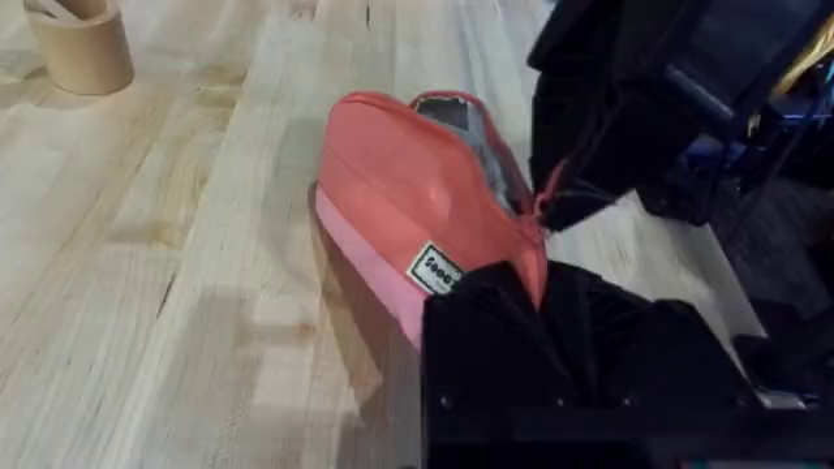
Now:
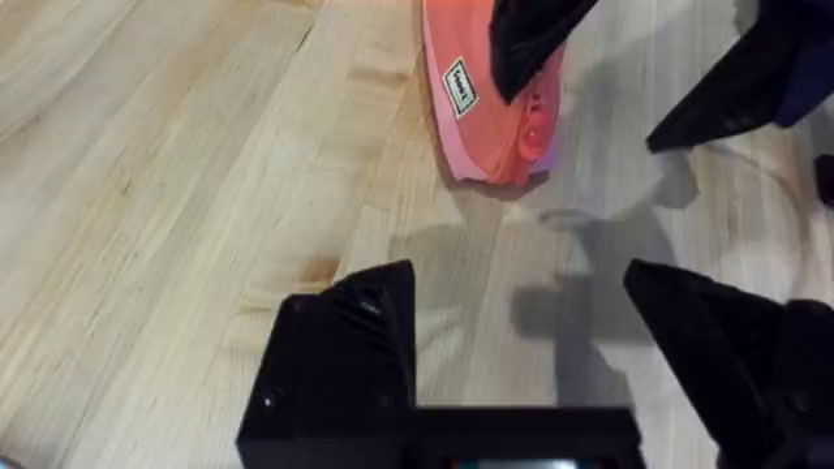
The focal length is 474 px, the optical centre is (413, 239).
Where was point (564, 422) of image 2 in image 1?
on the gripper
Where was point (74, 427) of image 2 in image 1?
out of view
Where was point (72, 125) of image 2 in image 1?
out of view
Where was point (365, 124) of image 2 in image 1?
[271, 414]
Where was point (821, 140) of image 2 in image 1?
[727, 314]
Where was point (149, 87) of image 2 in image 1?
out of view
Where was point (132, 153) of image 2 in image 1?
out of view
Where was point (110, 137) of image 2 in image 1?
out of view
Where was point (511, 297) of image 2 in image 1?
out of view
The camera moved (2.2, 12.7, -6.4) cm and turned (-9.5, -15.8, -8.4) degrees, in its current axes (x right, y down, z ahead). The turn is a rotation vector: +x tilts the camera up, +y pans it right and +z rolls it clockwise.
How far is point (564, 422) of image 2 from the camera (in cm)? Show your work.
Same point in image 1: it moves with the camera, so can't triangulate
Depth ≈ 10.3 cm
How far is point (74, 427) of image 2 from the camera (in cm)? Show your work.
Same point in image 1: out of view, so can't triangulate
Depth ≈ 24.0 cm
